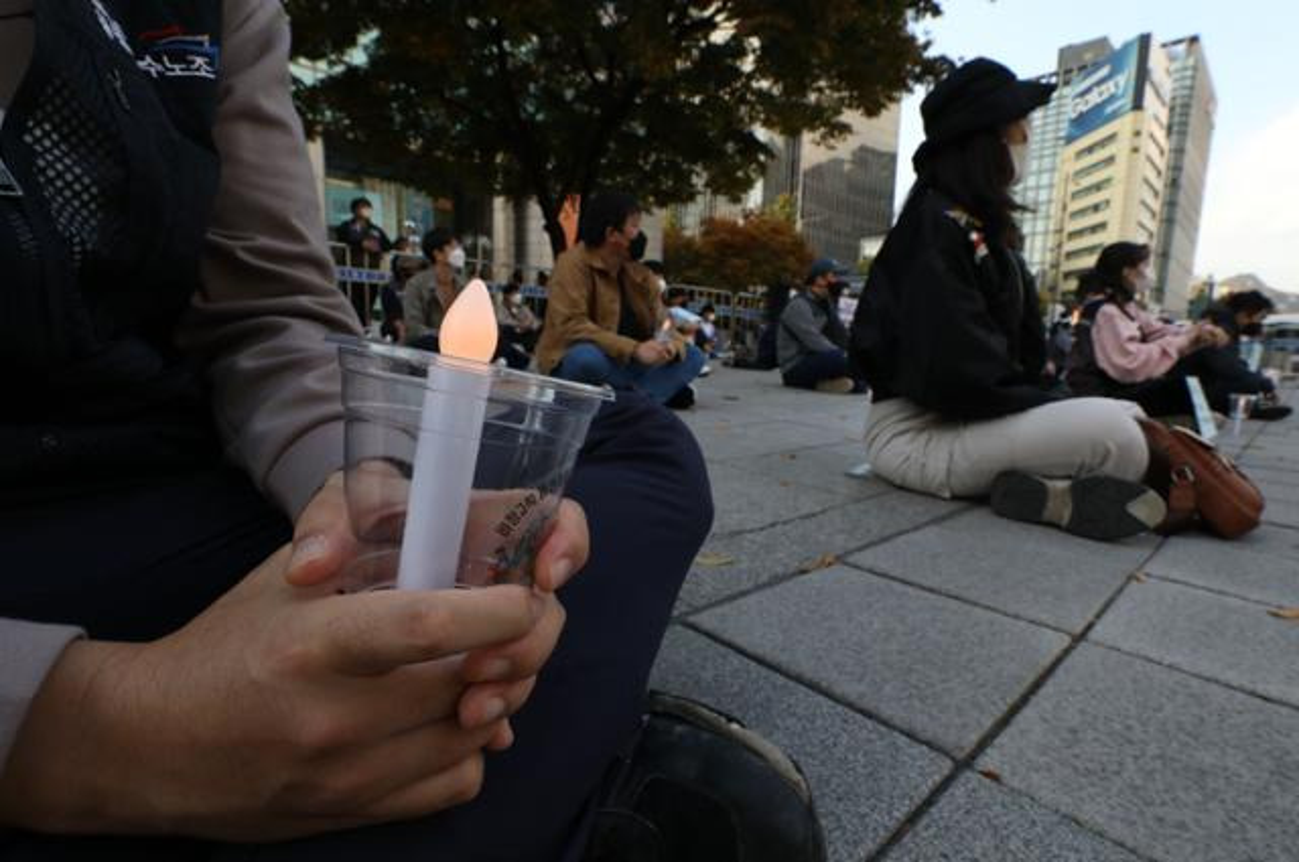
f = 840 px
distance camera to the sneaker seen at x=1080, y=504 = 4 feet
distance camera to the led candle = 1 foot
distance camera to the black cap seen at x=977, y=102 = 4 feet
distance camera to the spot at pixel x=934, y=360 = 4 feet
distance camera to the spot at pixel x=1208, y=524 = 4 feet
